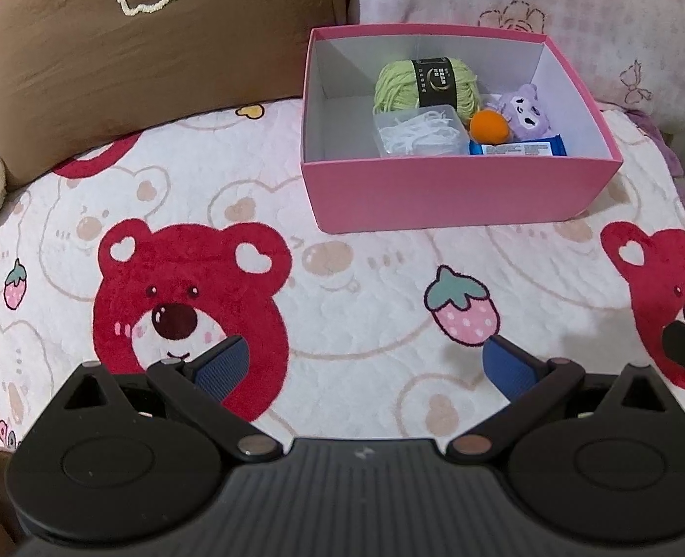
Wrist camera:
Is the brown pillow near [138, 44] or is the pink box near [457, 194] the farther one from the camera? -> brown pillow
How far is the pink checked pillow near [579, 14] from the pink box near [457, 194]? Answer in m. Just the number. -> 0.331
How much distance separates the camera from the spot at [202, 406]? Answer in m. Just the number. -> 0.077
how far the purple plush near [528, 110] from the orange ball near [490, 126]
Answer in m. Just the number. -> 0.078
